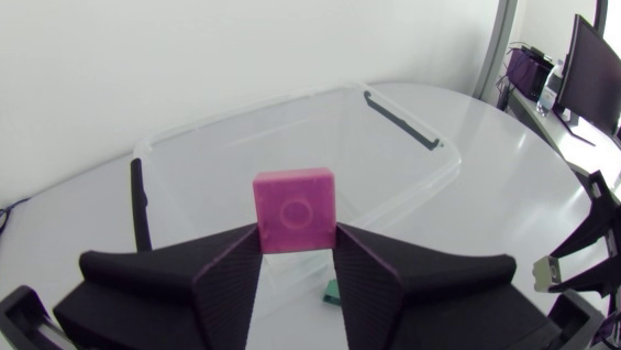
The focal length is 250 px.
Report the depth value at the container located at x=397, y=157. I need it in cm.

30.3 centimetres

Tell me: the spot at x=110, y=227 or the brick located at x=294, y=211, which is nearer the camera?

the brick located at x=294, y=211

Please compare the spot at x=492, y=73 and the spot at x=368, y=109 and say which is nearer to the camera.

the spot at x=368, y=109

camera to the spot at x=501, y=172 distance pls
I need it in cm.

46.3 centimetres

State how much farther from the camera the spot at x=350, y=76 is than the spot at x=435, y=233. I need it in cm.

31.7 centimetres

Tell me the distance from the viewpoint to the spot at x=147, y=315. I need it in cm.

3.4 centimetres

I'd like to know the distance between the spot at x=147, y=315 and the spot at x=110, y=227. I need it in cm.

42.5 centimetres

